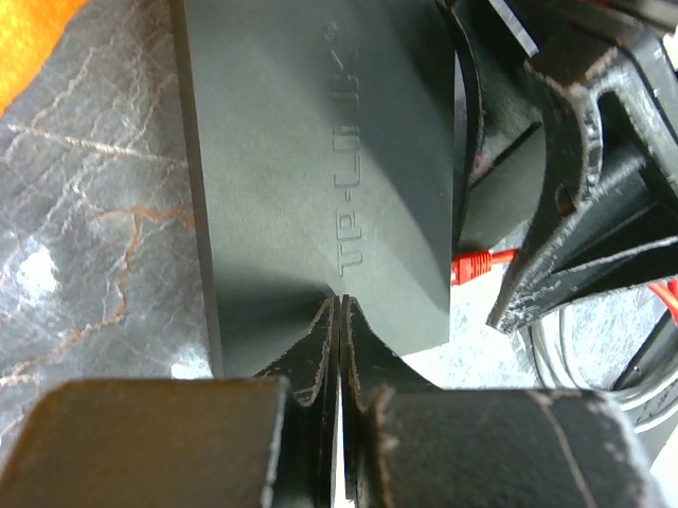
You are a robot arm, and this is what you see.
(1) what is distance of the spot at pixel column 376, row 22 to the camera
A rough figure will do. Answer in a sentence.
Solution: From the lens, the spot at pixel column 376, row 22 is about 141mm away.
(2) what is distance of the spot at pixel column 212, row 76 to the camera
A rough figure will do. Answer in a sentence.
Solution: From the lens, the spot at pixel column 212, row 76 is about 120mm away.
(3) what is distance of the spot at pixel column 626, row 31 to the camera
A rough figure will do. Answer in a sentence.
Solution: From the lens, the spot at pixel column 626, row 31 is about 80mm away.
